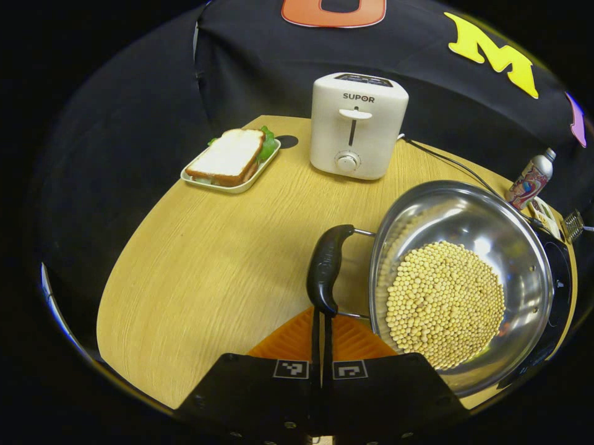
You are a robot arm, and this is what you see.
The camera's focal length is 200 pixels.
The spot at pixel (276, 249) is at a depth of 8 inches.
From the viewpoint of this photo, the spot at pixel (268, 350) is 3 inches away.
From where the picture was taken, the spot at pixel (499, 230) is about 6 inches away.
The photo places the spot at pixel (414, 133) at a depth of 17 inches.
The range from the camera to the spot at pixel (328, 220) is 9 inches.
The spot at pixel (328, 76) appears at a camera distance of 8 inches.
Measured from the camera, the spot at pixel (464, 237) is 7 inches away.
